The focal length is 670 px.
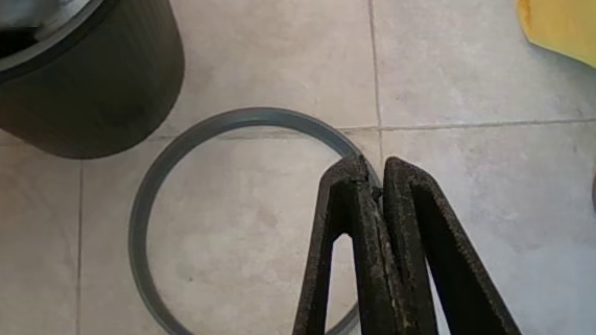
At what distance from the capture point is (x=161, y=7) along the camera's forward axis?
0.547 m

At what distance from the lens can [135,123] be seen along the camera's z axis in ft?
2.024

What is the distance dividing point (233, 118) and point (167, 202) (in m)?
0.105

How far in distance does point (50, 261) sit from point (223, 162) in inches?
7.50

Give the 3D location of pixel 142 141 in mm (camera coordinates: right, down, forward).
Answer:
(-152, -25, 671)

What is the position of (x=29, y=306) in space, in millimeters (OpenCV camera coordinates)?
(-253, 132, 637)

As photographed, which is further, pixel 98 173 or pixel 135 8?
pixel 98 173

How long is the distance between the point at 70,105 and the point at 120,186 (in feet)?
0.524

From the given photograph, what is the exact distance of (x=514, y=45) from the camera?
2.227ft

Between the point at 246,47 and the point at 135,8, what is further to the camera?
the point at 246,47

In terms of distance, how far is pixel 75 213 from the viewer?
2.151 ft

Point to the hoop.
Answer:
[147,243]

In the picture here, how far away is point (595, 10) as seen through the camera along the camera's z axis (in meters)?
0.587

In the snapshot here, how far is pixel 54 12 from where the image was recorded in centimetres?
54.0

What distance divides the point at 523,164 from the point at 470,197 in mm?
64

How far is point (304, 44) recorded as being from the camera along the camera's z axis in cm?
68.7

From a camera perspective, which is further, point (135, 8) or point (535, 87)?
point (535, 87)

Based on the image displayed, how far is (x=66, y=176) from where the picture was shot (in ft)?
2.180
